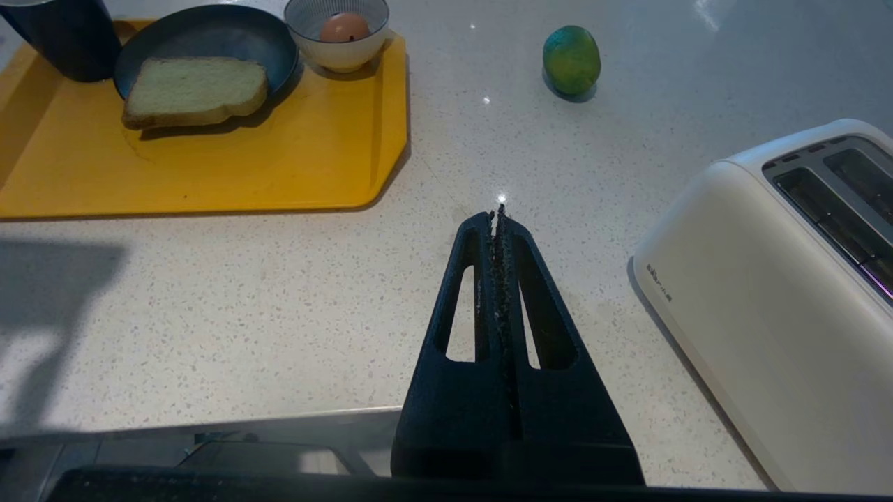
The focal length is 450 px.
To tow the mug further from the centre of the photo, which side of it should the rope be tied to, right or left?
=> left
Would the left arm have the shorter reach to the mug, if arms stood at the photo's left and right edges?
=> yes
